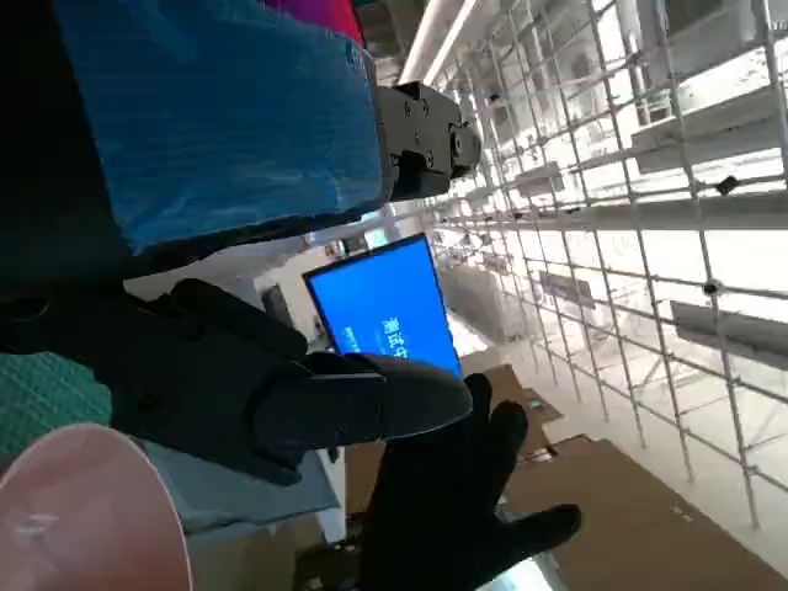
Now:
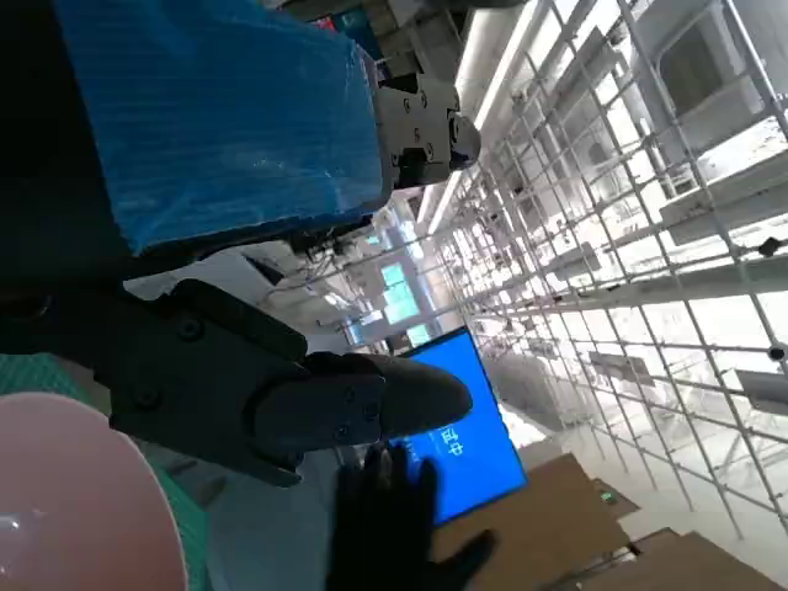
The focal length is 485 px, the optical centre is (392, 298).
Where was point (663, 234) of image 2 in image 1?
[629, 161]
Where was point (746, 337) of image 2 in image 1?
[686, 271]
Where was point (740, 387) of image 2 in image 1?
[671, 316]
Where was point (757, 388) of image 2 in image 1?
[686, 318]
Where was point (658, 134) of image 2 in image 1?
[644, 53]
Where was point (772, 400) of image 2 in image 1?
[695, 331]
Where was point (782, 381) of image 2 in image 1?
[708, 313]
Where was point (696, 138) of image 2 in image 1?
[682, 62]
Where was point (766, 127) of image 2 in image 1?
[752, 59]
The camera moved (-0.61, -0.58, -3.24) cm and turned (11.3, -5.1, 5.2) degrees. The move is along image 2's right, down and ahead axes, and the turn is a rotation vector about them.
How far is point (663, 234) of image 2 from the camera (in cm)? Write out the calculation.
Same point in image 1: (629, 161)
Lens distortion: small
With the camera's turn undone = (629, 161) rotated by (-11.3, 5.1, -5.2) degrees = (665, 233)
Parallax in x = 665 - 663 = 2 px, too small to triangulate
Depth by eye ~ 355.4 cm
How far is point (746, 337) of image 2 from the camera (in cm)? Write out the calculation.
Same point in image 1: (686, 271)
Lens distortion: small
With the camera's turn undone = (686, 271) rotated by (-11.3, 5.1, -5.2) degrees = (750, 338)
Parallax in x = 750 - 746 = 4 px, too small to triangulate
Depth by eye ~ 320.1 cm
